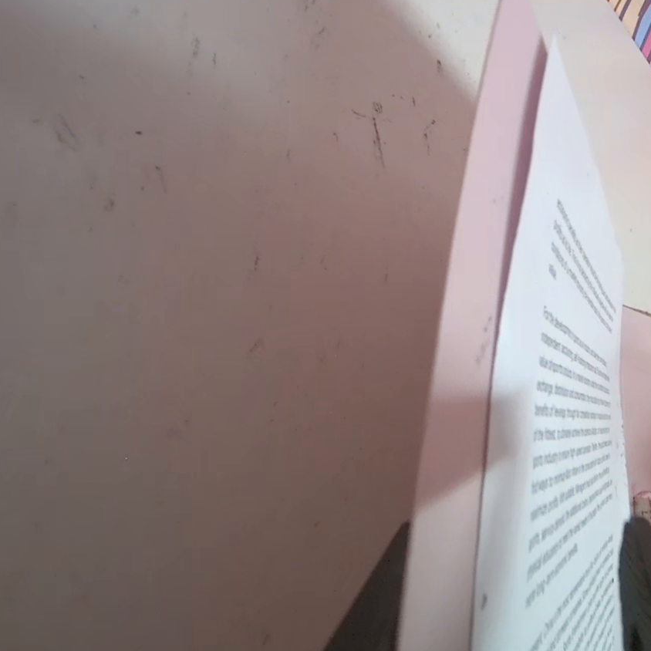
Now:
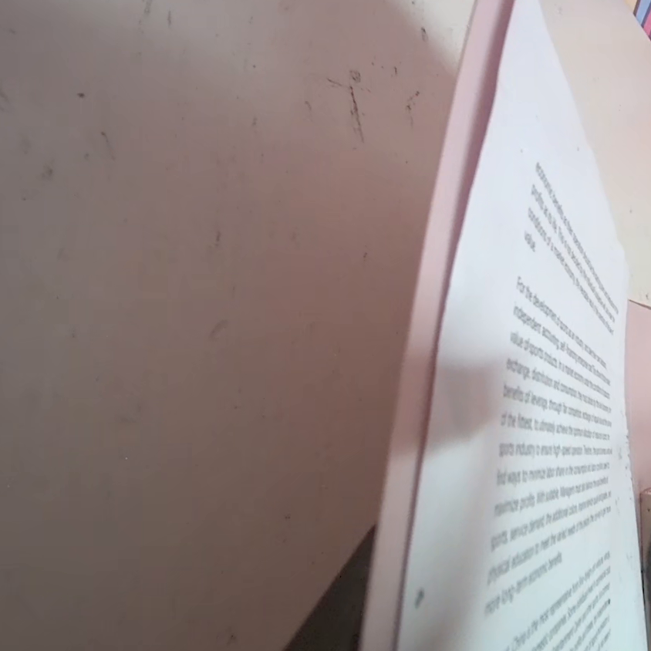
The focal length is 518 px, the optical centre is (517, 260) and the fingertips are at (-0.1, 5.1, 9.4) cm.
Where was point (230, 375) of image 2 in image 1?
[266, 390]
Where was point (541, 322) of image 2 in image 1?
[560, 341]
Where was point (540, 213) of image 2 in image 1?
[559, 243]
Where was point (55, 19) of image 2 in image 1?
[117, 64]
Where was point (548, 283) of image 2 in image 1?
[566, 305]
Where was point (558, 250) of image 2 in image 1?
[570, 273]
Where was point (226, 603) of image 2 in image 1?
[262, 604]
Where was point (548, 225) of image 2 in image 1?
[565, 252]
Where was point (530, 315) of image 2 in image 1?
[553, 337]
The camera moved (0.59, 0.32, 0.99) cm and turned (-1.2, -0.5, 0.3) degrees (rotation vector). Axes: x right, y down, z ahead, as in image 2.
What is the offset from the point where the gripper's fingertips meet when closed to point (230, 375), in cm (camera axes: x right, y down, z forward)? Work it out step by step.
Match in image 1: (266, 390)
Lens distortion: small
With the camera's turn undone = (266, 390) rotated by (1.2, 0.5, -0.3) degrees = (273, 379)
Disparity in x = 273 − 230 = 43 px
Pixels from centre = 273 − 517 = -244 px
Depth = (focal length × move right − pixels from centre × move ahead) ÷ disparity = (518 × 0.59 − (-244) × 0.99) ÷ 43 = (305.62 − (-241.56)) ÷ 43 = 547.18 ÷ 43 = 12.7 cm
Right of the camera ≈ -7.1 cm
Down from the camera ≈ 2.6 cm
Offset = (right, down, depth) − fingertips = (-7.1, 2.6, 12.7) − (-0.1, 5.1, 9.4) = (-7.0, -2.5, 3.3) cm
Between the fingers? no
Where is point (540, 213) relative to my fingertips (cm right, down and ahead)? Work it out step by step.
Match in image 1: (559, 243)
Lens distortion: small
With the camera's turn undone = (559, 243) rotated by (1.2, 0.5, -0.3) degrees = (563, 232)
Disparity in x = 563 − 540 = 23 px
Pixels from centre = 563 − 517 = 46 px
Depth = (focal length × move right − pixels from centre × move ahead) ÷ disparity = (518 × 0.59 − 46 × 0.99) ÷ 23 = (305.62 − 45.54) ÷ 23 = 260.08 ÷ 23 = 11.3 cm
Right of the camera = (x − centre x) × depth ÷ focal length = (540 − 517) × 11.3 ÷ 518 = 0.5 cm
Down from the camera = (y − centre y) × depth ÷ focal length = (213 − 260) × 11.3 ÷ 518 = -1.0 cm
Offset = (right, down, depth) − fingertips = (0.5, -1.0, 11.3) − (-0.1, 5.1, 9.4) = (0.6, -6.1, 1.9) cm
Between the fingers? no
